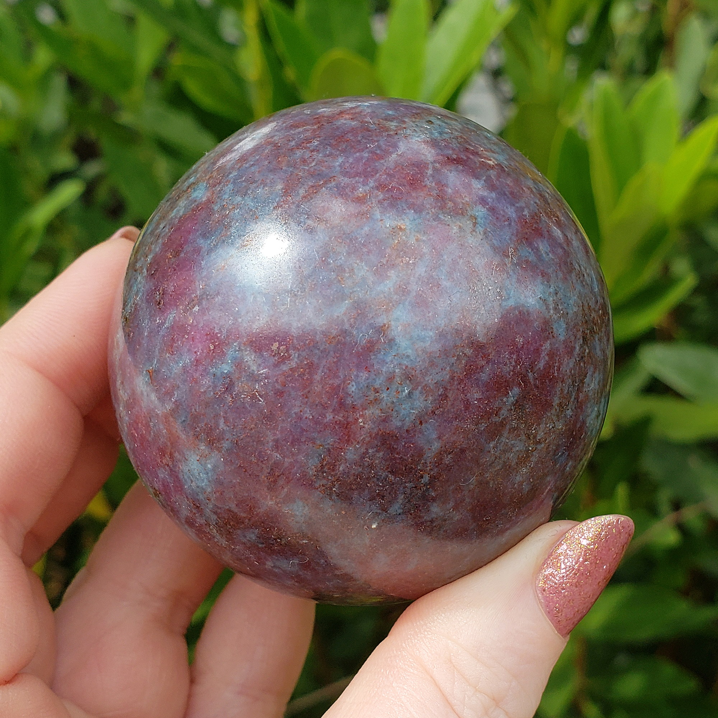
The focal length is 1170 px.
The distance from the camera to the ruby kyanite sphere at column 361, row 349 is 14 cm.
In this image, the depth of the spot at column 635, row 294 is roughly 21 cm.
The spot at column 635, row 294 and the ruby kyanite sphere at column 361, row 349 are 8 cm apart.
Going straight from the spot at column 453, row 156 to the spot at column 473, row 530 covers 5 cm.
